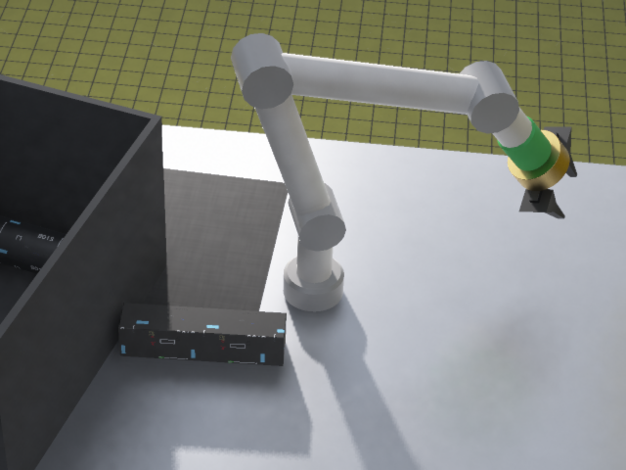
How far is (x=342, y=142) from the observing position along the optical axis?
2.06 metres

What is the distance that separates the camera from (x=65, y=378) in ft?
5.43

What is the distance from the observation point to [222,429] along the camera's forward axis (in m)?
1.69

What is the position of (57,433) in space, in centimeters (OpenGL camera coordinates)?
(-26.8, -20.8, -167.4)

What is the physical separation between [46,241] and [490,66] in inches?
21.27

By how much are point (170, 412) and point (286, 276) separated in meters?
0.22

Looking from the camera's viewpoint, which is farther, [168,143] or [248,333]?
[168,143]

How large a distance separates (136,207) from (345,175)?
370mm

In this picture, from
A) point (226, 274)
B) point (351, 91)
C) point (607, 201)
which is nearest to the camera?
point (351, 91)

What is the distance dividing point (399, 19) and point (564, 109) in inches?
19.52

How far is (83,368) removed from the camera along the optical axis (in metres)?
1.70

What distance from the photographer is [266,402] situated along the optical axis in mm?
1719

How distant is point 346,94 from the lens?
5.357 ft

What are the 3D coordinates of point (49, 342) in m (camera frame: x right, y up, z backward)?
(-0.262, -0.106, -1.588)

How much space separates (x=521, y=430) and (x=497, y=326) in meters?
0.16

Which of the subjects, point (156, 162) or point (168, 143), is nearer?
point (156, 162)

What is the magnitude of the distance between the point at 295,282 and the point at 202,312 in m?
0.12

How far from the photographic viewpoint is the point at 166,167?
6.591 ft

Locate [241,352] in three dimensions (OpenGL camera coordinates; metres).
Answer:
(-0.079, -0.128, -1.748)

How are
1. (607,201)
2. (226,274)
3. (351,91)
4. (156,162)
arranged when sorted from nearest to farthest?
(351,91)
(156,162)
(226,274)
(607,201)

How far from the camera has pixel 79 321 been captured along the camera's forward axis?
1653mm

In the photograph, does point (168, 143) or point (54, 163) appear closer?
point (54, 163)

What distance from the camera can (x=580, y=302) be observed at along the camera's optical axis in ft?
6.08
